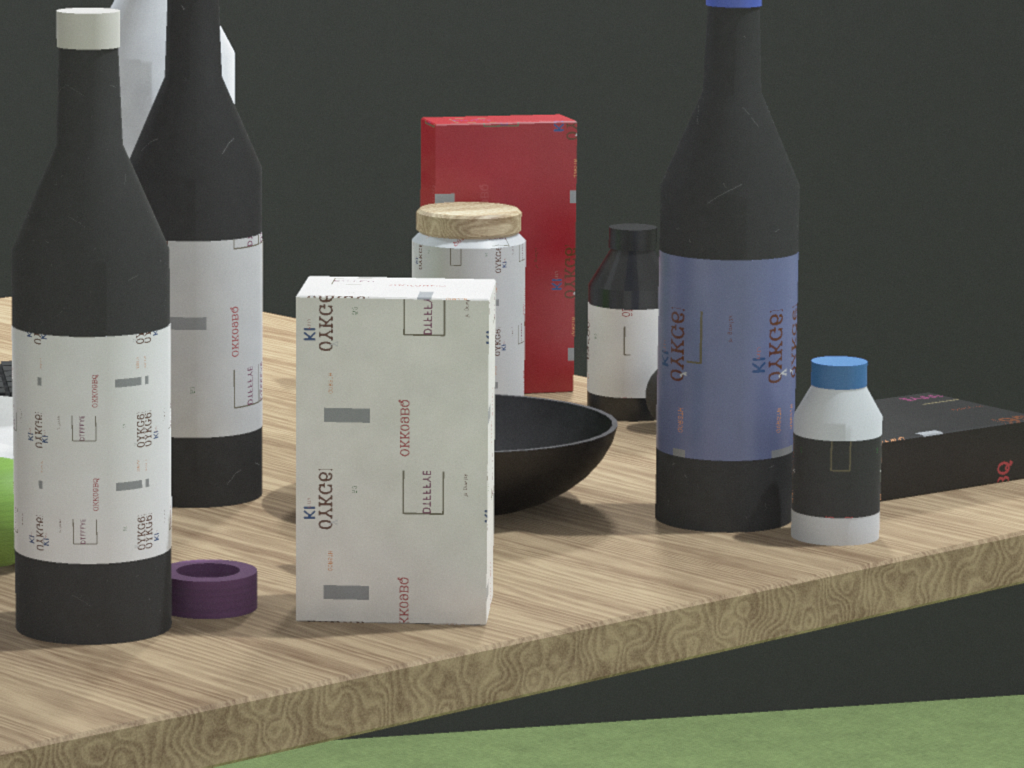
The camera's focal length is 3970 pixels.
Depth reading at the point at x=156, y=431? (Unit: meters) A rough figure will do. About 1.9 m from the camera.
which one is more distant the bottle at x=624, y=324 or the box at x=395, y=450 The bottle is the farther one.
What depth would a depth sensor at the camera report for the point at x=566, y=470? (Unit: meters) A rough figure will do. About 2.2 m.
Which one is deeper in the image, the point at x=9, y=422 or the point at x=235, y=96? My answer is the point at x=235, y=96.
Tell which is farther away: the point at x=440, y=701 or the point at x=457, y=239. The point at x=457, y=239 is farther.
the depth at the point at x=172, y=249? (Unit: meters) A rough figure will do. I'd say 2.2 m.
